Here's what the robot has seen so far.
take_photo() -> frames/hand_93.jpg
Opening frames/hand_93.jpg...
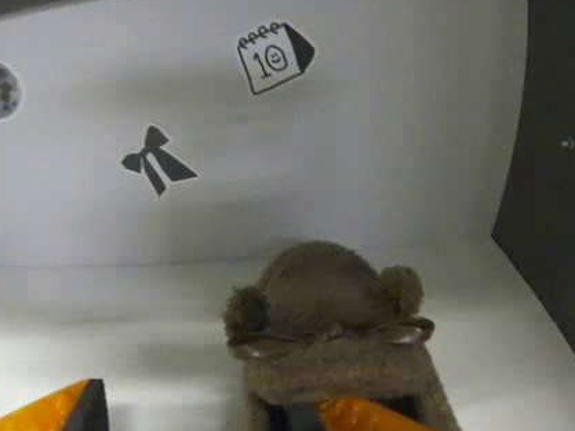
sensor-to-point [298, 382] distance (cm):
14
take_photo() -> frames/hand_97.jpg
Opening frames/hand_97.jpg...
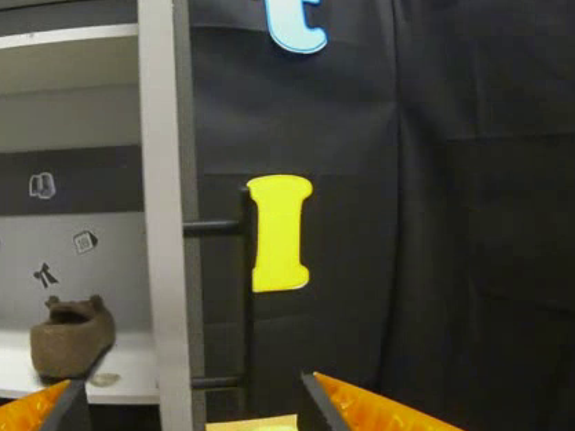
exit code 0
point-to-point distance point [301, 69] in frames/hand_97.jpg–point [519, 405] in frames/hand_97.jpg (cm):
108
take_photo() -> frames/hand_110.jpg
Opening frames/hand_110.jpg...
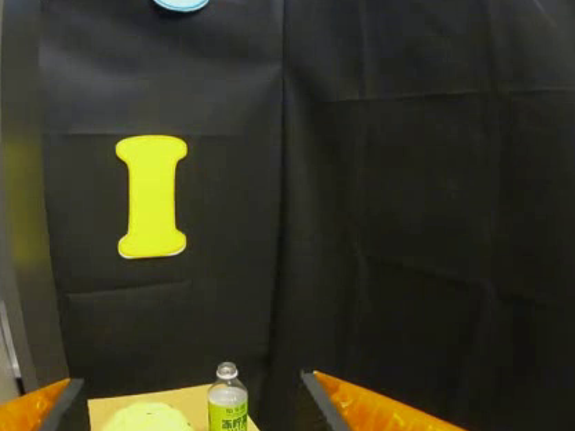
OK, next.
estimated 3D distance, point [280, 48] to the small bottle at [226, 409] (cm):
100
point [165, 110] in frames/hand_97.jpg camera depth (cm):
18
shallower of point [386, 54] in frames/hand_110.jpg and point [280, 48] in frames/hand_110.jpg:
point [386, 54] in frames/hand_110.jpg
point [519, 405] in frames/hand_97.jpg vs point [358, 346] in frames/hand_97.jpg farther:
point [358, 346] in frames/hand_97.jpg
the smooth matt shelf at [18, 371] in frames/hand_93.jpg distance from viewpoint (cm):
21
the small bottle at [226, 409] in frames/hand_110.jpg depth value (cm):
64
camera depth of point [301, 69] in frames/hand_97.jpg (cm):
111
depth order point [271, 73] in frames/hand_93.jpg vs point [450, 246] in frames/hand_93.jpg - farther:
point [450, 246] in frames/hand_93.jpg
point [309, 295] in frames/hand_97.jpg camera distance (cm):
117
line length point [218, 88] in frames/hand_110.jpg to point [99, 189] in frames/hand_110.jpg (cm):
41
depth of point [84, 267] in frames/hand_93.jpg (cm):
30
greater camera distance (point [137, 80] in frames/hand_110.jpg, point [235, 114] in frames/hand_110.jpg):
point [235, 114] in frames/hand_110.jpg
